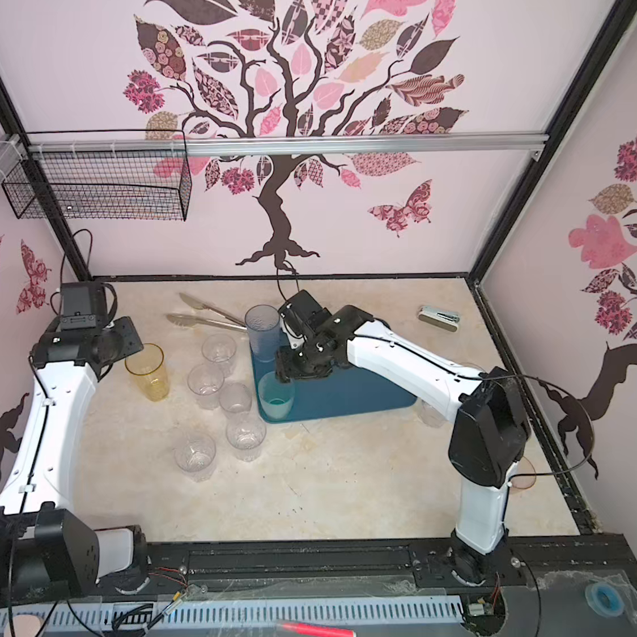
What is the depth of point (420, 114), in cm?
91.3
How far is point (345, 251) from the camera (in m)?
1.240
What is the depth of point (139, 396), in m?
0.976
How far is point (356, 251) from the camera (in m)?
1.237
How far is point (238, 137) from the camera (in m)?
0.948
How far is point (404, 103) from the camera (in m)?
0.896
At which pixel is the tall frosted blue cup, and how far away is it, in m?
(263, 321), 1.012 m
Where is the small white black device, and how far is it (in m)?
(449, 321), 1.109 m
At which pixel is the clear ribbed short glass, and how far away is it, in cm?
(195, 453), 88.6 cm
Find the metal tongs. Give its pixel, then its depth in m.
(211, 315), 1.137 m
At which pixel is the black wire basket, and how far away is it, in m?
(147, 186), 0.817 m
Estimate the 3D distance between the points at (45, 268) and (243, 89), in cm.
65.5
